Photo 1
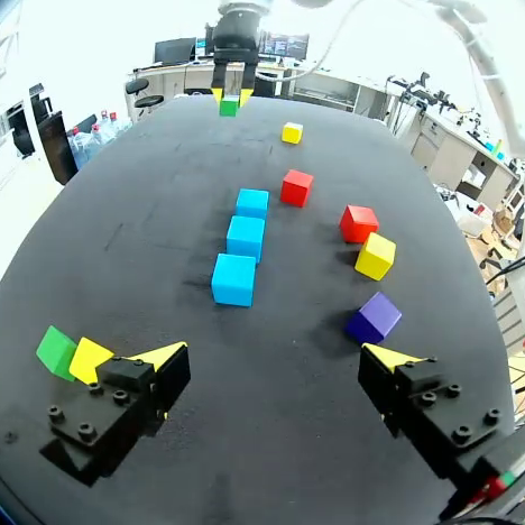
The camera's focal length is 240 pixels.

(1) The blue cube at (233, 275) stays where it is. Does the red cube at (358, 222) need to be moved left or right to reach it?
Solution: left
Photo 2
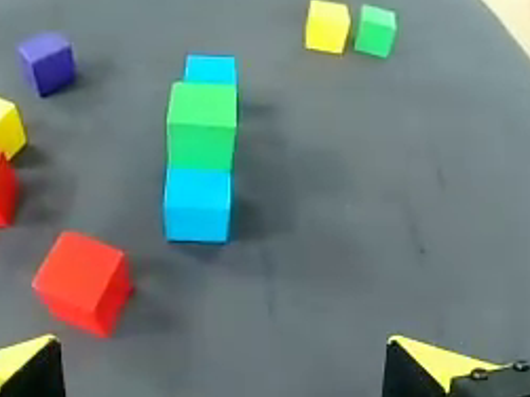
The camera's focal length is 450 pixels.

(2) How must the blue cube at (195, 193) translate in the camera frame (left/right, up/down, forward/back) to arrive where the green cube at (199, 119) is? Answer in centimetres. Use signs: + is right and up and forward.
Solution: (0.3, 3.2, -1.3)
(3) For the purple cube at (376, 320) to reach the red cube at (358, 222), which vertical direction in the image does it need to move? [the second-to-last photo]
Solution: up
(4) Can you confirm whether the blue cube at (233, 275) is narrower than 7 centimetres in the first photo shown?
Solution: Yes.
